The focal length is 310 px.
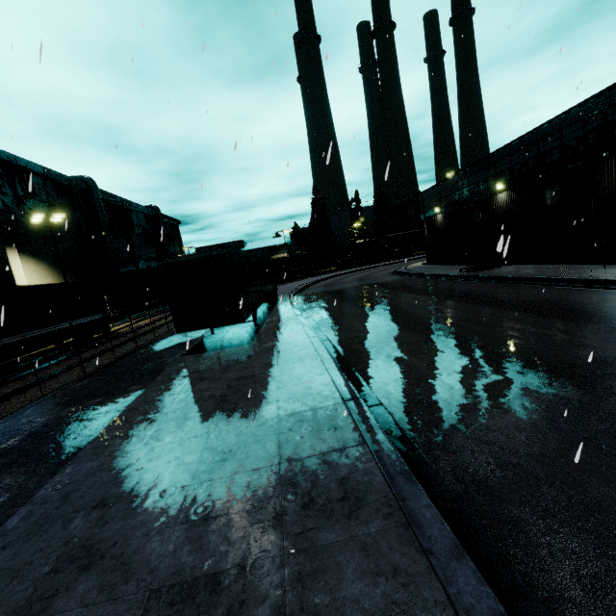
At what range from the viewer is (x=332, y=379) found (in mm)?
6961

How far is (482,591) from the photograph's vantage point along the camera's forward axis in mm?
2344

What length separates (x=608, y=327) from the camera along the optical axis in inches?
308

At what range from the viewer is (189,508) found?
3.79m

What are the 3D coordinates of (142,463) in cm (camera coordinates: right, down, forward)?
(-267, 251, 498)

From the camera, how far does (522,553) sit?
9.31 ft

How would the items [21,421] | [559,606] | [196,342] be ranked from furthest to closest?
[196,342], [21,421], [559,606]

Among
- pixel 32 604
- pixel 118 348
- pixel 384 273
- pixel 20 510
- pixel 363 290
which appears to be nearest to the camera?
pixel 32 604

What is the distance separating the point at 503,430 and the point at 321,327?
31.2 ft

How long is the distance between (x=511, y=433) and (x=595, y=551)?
1.83m

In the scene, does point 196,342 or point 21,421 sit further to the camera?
point 196,342

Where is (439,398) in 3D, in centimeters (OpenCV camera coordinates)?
(249, 172, 584)

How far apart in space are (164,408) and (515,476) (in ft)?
22.1

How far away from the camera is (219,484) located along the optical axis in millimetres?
4129

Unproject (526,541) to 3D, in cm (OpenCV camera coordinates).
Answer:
(208, 223, 294)

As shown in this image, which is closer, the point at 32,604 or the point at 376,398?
the point at 32,604

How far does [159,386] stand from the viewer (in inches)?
345

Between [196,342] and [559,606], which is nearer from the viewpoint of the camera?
[559,606]

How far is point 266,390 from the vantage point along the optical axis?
7074 millimetres

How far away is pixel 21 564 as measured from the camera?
3404mm

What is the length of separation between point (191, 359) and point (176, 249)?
184 feet

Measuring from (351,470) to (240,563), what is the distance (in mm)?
1614

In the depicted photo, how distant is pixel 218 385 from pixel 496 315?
9.47 meters
